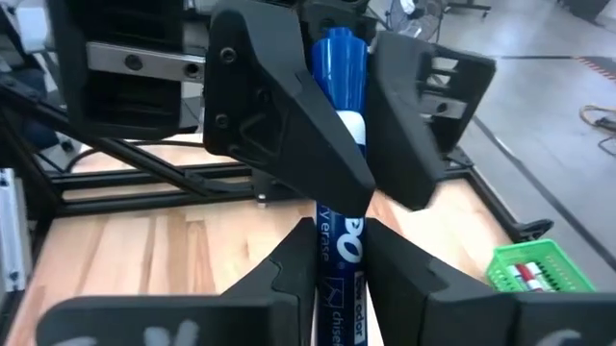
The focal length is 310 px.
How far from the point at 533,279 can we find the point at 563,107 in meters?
3.057

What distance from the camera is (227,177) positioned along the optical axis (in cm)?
54.5

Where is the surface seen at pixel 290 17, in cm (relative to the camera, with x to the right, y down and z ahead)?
(-0.7, -5.4, 10.7)

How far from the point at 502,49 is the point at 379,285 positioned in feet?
14.020

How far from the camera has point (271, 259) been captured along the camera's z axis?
0.241ft

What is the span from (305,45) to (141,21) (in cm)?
6.3

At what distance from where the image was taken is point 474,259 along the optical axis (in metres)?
0.501

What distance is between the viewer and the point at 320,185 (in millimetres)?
83

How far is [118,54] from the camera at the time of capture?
0.110m

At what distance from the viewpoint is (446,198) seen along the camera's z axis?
23.18 inches

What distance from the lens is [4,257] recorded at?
14.98 inches

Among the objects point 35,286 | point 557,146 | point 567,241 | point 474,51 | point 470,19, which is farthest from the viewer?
point 470,19

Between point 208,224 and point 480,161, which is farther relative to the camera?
point 480,161

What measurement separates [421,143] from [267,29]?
61mm

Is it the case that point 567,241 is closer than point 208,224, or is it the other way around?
point 208,224

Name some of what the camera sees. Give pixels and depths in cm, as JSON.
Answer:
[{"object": "blue marker", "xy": [340, 245], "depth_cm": 8.7}]

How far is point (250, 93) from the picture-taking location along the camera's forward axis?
11.4 centimetres

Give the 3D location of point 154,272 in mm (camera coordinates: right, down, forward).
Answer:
(-210, 132, 421)
